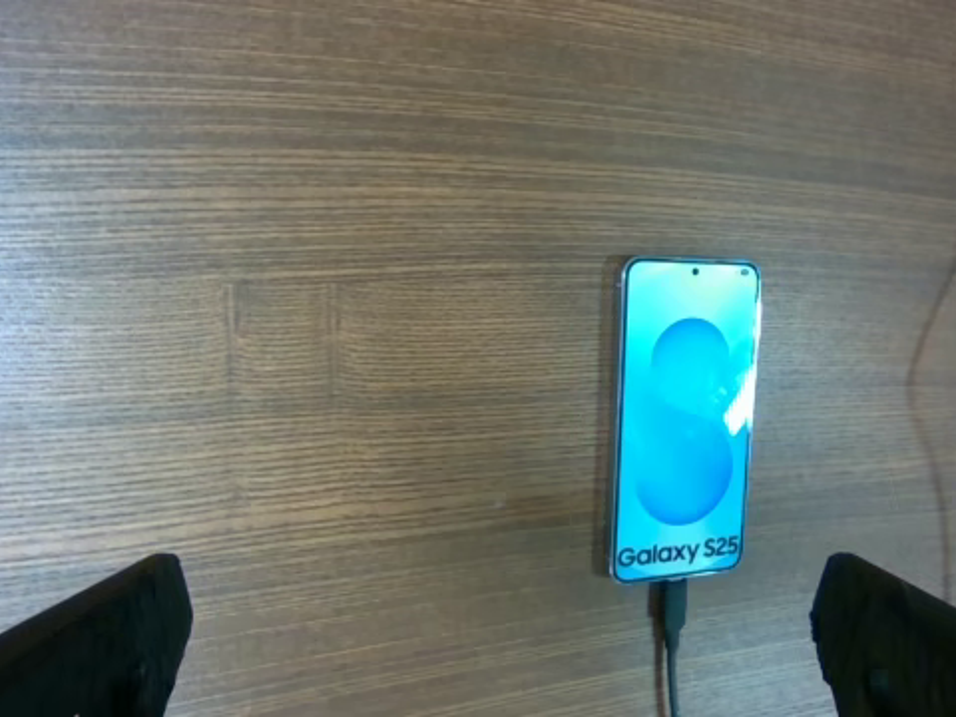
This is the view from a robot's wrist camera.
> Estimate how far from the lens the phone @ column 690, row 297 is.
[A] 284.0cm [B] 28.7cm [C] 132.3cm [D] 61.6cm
B
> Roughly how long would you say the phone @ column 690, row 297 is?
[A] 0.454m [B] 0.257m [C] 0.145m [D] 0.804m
C
